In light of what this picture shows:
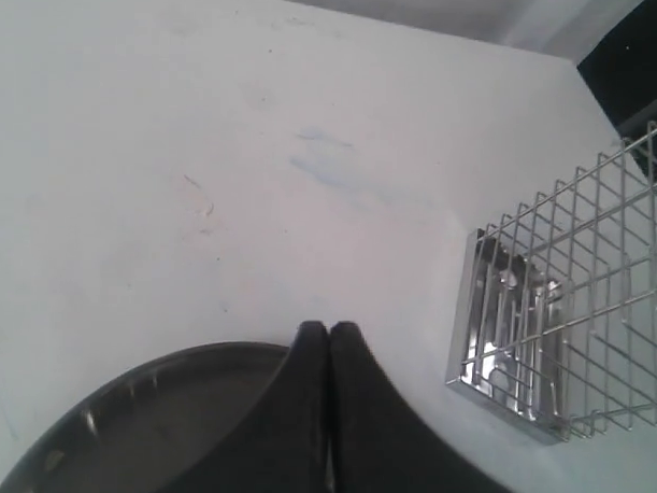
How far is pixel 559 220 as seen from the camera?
57.9cm

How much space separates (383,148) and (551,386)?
9.86 inches

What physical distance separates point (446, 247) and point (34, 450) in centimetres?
34.1

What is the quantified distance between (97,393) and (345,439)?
9.35 inches

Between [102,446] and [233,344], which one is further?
[233,344]

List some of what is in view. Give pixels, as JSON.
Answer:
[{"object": "wire holder", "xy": [548, 330]}]

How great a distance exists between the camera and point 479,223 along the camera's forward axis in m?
0.51

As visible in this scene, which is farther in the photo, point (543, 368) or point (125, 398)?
point (543, 368)

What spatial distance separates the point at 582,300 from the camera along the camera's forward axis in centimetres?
52.3

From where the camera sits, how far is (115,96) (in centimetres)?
38.5

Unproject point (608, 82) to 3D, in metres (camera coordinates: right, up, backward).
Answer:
(0.439, 0.258, -0.835)

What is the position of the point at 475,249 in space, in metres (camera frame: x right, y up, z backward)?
(0.131, -0.002, -0.473)

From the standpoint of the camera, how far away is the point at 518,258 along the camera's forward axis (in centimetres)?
50.8

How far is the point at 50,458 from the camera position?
0.827 ft

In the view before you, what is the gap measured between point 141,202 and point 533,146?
1.594ft

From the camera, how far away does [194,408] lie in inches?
11.77

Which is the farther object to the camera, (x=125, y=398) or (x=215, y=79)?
(x=215, y=79)

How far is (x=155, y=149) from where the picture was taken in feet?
1.23
